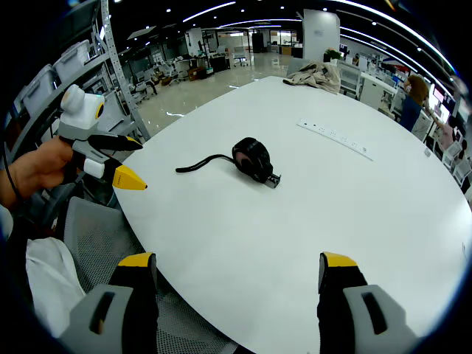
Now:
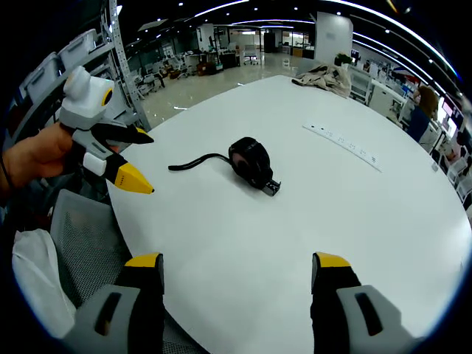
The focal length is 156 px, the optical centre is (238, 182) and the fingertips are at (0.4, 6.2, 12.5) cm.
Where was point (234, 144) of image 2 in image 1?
[237, 145]
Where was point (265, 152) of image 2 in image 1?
[265, 149]
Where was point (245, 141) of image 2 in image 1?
[246, 141]
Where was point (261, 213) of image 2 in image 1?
[264, 207]
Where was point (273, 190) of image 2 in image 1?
[274, 183]
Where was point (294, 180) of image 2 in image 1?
[293, 174]
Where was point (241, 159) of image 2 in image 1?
[244, 157]
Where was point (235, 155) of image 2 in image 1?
[238, 154]
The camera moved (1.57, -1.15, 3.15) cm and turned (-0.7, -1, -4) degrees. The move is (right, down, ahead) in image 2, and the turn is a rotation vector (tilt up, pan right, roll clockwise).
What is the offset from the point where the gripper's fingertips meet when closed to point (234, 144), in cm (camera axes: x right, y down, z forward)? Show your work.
Same point in image 1: (237, 145)
Lens distortion: small
Corrected for the turn = (237, 145) rotated by (0.7, 1, 4) degrees = (242, 143)
Parallax in x = 242 - 234 = 8 px, too small to triangulate
Estimated depth ≈ 28.6 cm
Right of the camera = (x - centre x) * depth / focal length = (234 - 238) * 28.6 / 156 = -0.7 cm
Down from the camera = (y - centre y) * depth / focal length = (144 - 182) * 28.6 / 156 = -7.0 cm
From the fingertips = (right, down, depth) - fingertips = (-0.7, -7.0, 28.6) - (0.4, 6.2, 12.5) = (-1.1, -13.2, 16.1) cm
Between the fingers? no
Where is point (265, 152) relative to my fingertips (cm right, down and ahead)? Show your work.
Same point in image 1: (265, 149)
Lens distortion: small
Corrected for the turn = (265, 149) rotated by (0.7, 1, 4) degrees = (270, 149)
Parallax in x = 270 - 265 = 5 px, too small to triangulate
Estimated depth ≈ 27.6 cm
Right of the camera ≈ 4.9 cm
Down from the camera ≈ -5.4 cm
From the fingertips = (right, down, depth) - fingertips = (4.9, -5.4, 27.6) - (0.4, 6.2, 12.5) = (4.5, -11.6, 15.1) cm
Between the fingers? no
